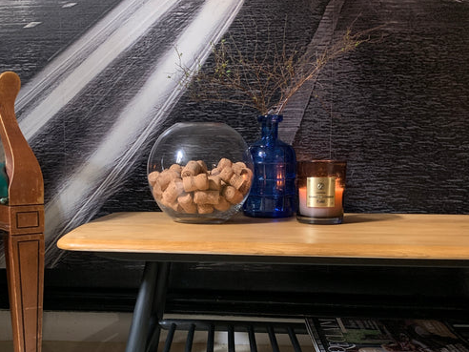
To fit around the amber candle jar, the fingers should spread 0.08 m.
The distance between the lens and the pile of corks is 1.38 m.
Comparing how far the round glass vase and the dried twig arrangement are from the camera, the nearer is the round glass vase.
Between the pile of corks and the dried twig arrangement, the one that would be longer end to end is the dried twig arrangement.
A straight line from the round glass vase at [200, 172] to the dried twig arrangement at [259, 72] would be 0.37 m long.
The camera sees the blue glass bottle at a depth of 1.53 m.
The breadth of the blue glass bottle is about 0.08 m.
